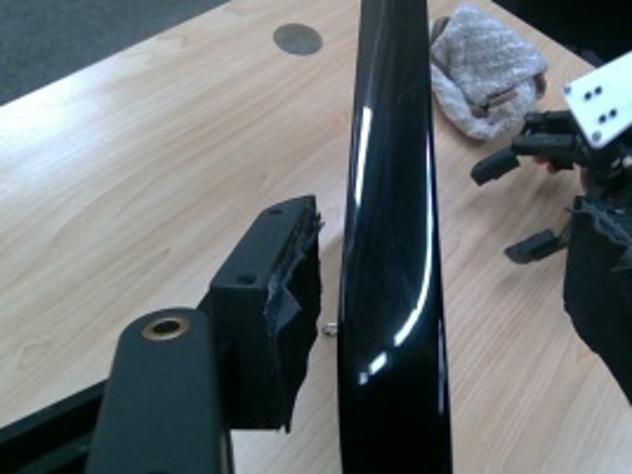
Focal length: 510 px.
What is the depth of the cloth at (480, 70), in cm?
47.0
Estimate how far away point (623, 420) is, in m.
0.374
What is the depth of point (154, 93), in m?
0.441
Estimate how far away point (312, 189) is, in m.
0.423
